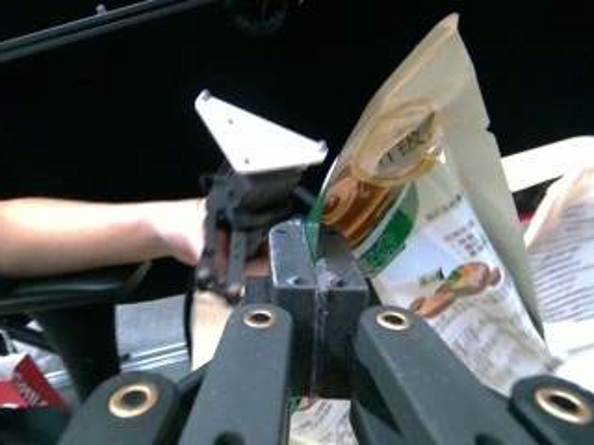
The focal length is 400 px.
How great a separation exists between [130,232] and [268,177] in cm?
18.6

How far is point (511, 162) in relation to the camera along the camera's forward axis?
60.7cm

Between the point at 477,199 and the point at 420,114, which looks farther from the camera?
the point at 477,199

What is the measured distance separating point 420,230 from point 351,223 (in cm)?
2.7

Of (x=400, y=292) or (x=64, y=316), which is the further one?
(x=64, y=316)

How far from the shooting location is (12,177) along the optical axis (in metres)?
1.048

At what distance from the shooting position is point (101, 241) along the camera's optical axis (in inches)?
15.27

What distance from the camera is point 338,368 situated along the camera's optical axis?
0.268ft

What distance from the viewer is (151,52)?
960 mm

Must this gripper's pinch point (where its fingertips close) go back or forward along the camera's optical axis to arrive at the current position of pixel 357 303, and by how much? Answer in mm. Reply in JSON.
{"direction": "back", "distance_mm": 34}

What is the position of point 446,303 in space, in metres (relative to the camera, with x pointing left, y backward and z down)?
(-0.056, -0.157, 0.030)

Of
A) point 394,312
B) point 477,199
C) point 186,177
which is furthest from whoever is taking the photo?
point 186,177

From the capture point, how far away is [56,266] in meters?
0.409

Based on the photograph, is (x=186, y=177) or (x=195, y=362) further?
(x=186, y=177)

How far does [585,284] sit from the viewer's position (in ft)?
0.828

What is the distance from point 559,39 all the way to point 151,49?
108.5 cm

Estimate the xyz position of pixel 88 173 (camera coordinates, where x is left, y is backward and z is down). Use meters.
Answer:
(0.578, -1.070, -0.137)

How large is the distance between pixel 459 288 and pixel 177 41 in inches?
39.19

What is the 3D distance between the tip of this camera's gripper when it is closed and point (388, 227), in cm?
3.7

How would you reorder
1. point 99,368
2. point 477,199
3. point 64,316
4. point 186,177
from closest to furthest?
point 477,199, point 64,316, point 99,368, point 186,177

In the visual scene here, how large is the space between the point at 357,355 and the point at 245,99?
3.460 ft

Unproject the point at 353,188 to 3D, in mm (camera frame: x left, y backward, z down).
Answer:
(-16, -118, -10)

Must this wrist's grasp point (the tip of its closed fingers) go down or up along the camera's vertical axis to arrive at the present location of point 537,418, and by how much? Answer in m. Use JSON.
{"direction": "down", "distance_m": 0.018}

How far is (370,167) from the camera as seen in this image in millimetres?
116

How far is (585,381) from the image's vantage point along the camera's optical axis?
246 millimetres

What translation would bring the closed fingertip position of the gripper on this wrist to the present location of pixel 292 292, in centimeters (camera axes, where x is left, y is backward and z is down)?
(0.0, 3.5, 0.7)

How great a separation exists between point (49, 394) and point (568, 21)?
1.744 m
